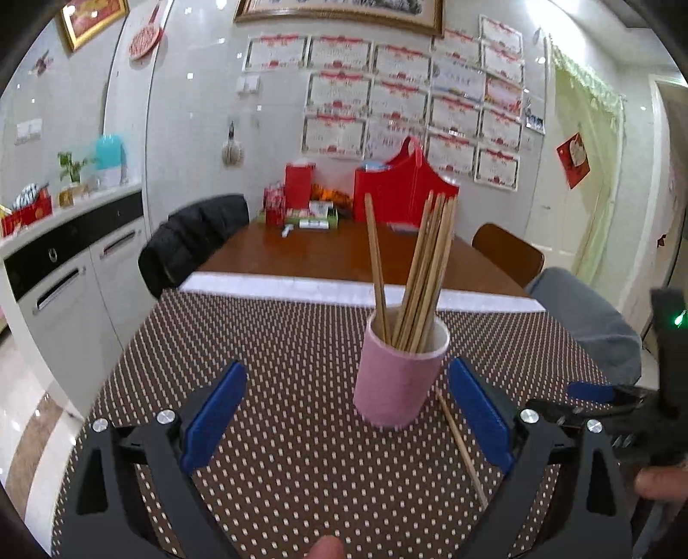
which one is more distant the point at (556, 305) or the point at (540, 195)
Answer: point at (540, 195)
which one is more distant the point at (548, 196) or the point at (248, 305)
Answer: point at (548, 196)
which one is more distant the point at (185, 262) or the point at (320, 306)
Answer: point at (185, 262)
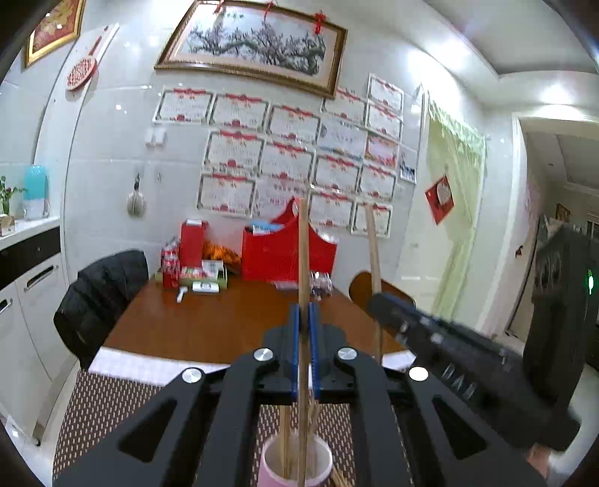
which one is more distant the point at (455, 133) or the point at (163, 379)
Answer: point at (455, 133)
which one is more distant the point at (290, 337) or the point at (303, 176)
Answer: point at (303, 176)
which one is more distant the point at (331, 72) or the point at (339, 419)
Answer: point at (331, 72)
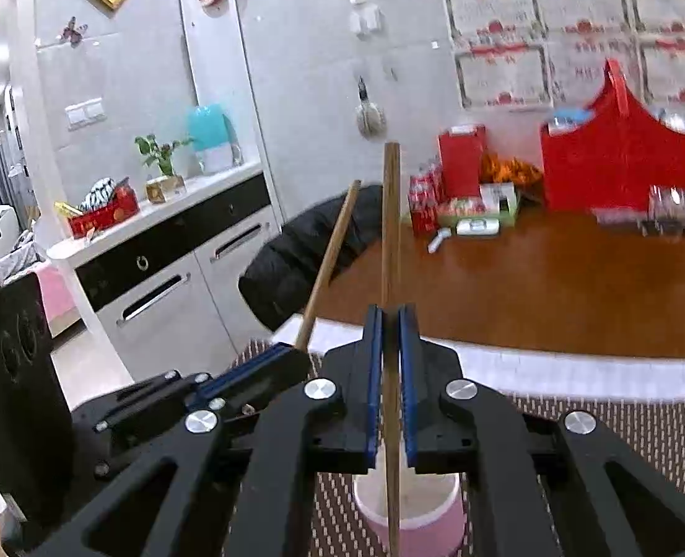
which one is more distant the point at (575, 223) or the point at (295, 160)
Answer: point at (295, 160)
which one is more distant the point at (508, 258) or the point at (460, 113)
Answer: point at (460, 113)
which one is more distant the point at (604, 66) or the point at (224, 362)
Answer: point at (224, 362)
